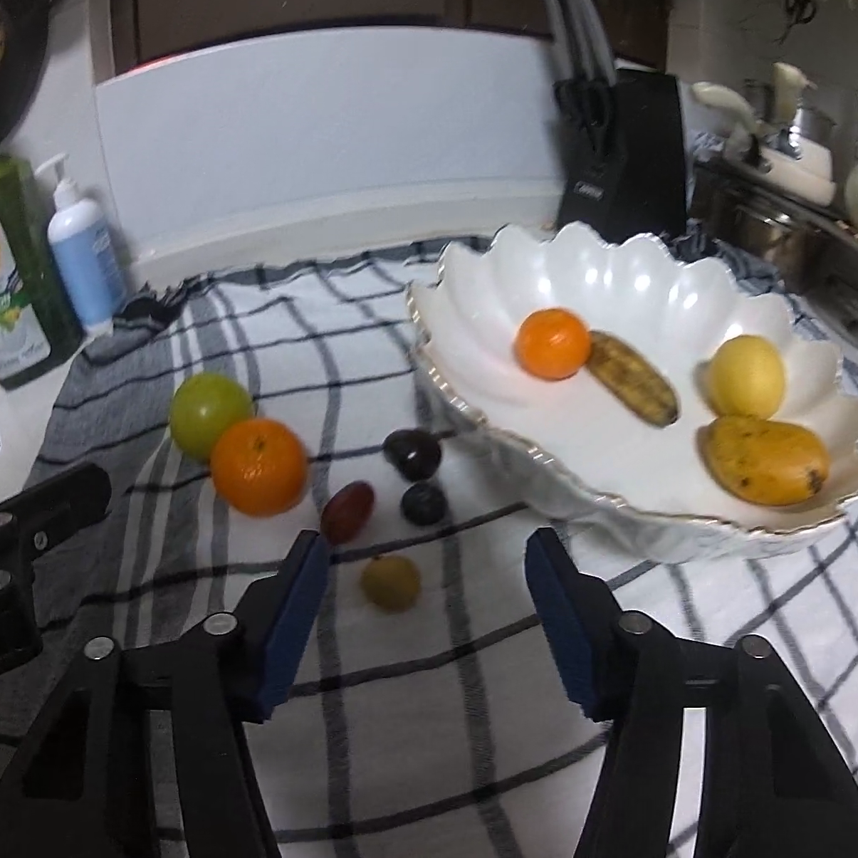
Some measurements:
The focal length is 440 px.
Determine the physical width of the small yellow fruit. Maybe 1.0 inches.
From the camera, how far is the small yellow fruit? Roughly 6.4 inches.
